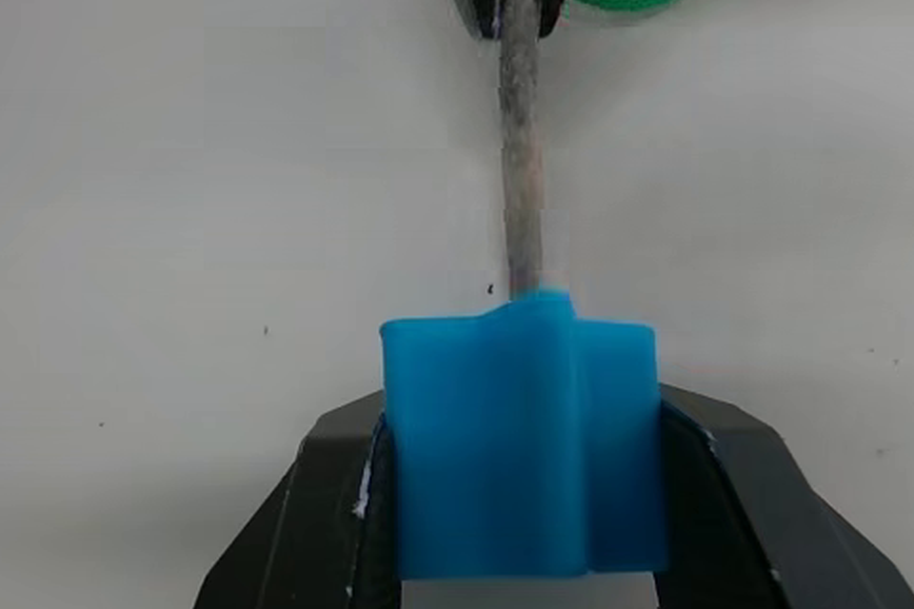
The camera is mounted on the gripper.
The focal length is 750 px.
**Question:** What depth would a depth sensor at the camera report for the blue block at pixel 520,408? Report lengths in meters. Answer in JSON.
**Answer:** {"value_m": 0.08}

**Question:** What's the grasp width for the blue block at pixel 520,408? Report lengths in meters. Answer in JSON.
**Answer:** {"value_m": 0.03}

